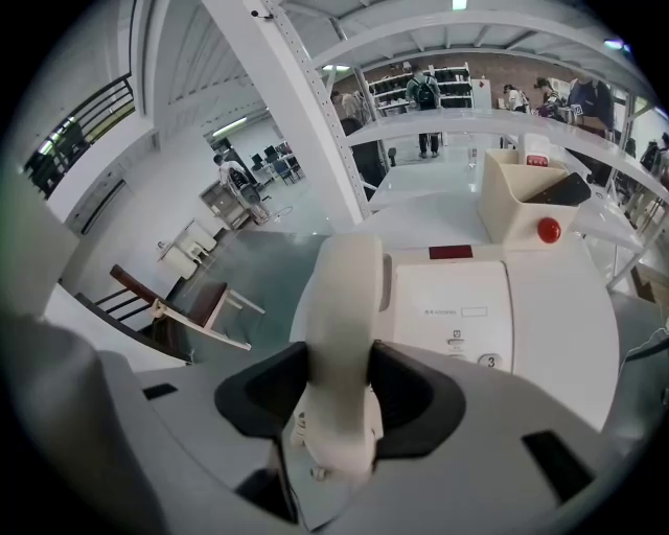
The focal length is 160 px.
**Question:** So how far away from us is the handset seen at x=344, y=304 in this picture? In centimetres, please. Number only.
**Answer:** 9.4

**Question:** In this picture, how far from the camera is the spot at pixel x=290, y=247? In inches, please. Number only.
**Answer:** 72.3

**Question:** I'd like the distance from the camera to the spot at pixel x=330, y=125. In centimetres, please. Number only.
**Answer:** 64.5

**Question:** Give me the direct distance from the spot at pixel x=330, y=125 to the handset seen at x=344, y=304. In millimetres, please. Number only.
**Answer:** 921

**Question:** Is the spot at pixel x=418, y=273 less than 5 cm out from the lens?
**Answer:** no

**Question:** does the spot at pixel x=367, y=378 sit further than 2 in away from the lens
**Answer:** yes

